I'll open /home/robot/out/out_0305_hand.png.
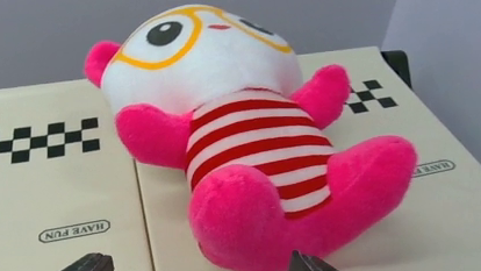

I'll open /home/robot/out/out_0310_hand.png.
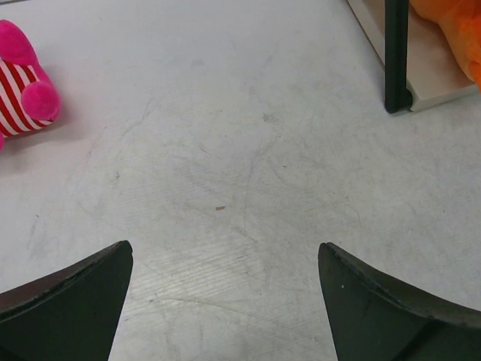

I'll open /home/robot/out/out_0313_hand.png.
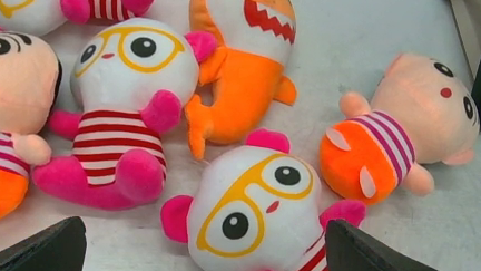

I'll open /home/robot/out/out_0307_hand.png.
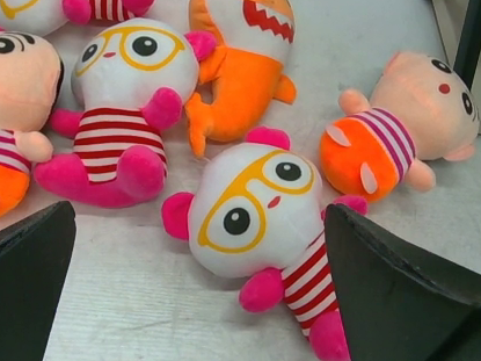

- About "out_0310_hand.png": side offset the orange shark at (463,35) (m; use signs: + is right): 0.255
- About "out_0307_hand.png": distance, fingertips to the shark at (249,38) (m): 0.329
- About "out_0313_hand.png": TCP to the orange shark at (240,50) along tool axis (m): 0.283
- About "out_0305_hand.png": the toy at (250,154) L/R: right
